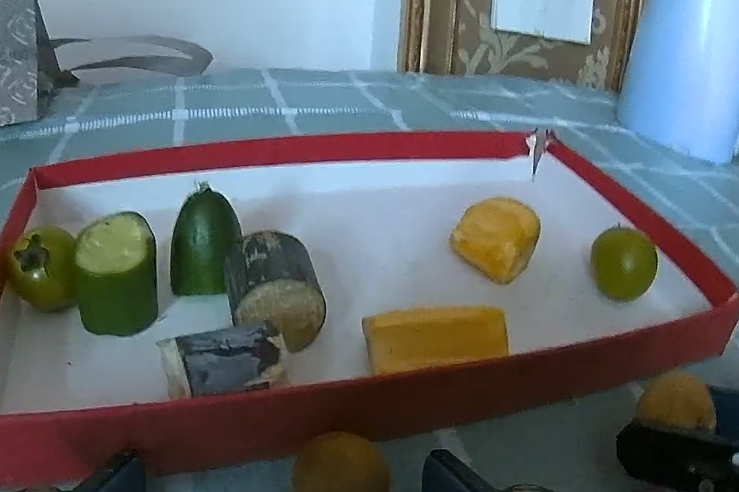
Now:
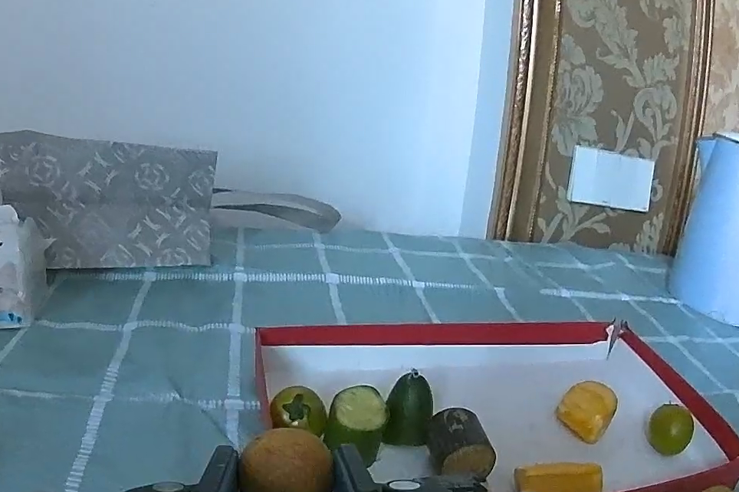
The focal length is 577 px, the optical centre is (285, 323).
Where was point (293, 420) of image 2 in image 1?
[25, 270]
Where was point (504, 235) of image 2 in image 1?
[418, 67]
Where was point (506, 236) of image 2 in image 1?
[420, 68]
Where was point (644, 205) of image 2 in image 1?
[585, 37]
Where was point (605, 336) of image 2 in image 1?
[526, 149]
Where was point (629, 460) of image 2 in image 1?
[562, 309]
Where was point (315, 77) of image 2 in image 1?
out of view
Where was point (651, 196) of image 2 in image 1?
[592, 28]
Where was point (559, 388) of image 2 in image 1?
[457, 210]
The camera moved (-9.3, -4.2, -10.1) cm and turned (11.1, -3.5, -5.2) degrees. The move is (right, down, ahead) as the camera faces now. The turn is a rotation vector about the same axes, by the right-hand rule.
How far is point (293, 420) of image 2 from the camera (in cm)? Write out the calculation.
Match in image 1: (25, 270)
Lens distortion: too large to triangulate
Depth ≈ 31.9 cm
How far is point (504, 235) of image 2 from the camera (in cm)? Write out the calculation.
Match in image 1: (418, 67)
Lens distortion: too large to triangulate
Depth ≈ 82.4 cm
